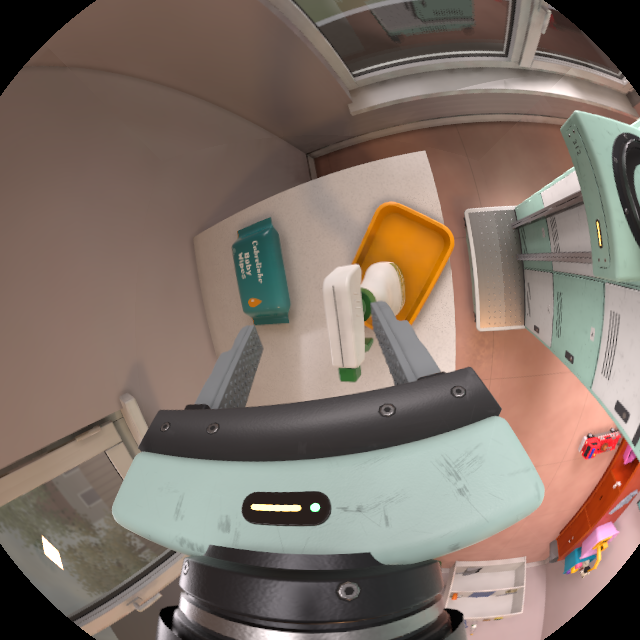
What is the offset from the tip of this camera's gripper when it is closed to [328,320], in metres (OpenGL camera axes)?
(0.011, 0.004, -0.037)

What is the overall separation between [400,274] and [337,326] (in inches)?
7.59

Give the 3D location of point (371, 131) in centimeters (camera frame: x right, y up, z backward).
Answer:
(28.4, 104.0, -98.5)

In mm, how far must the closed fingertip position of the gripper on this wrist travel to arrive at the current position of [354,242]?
280

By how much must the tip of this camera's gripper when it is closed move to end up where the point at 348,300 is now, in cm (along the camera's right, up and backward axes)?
(2.6, 1.9, -2.6)

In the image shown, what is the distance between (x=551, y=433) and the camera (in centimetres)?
89.4

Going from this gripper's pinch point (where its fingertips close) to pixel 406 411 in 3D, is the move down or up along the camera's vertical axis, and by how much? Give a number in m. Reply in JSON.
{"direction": "down", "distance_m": 0.019}

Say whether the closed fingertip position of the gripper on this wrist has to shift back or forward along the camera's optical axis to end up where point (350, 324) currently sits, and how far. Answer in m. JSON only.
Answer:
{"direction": "forward", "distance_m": 0.029}

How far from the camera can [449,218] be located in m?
1.014

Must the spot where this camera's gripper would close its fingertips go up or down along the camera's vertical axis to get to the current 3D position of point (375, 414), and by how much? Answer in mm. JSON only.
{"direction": "down", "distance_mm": 20}

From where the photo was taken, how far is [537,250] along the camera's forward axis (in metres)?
0.576

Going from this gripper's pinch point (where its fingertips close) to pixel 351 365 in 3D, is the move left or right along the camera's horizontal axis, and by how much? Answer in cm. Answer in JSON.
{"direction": "right", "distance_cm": 2.9}

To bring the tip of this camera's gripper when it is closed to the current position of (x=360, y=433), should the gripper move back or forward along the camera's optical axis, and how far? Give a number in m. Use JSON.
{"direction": "back", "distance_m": 0.101}

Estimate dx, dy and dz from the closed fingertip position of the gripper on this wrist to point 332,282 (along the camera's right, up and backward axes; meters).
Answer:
(0.014, 0.034, -0.032)

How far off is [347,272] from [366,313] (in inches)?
1.91

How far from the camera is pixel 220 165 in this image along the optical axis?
658 mm

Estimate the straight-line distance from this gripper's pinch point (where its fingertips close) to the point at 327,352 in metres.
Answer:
0.320

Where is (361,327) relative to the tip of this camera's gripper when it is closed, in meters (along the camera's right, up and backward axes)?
(0.039, -0.002, -0.044)

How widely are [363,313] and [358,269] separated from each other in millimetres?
40

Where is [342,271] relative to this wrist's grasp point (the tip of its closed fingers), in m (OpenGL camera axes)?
(0.023, 0.045, -0.041)
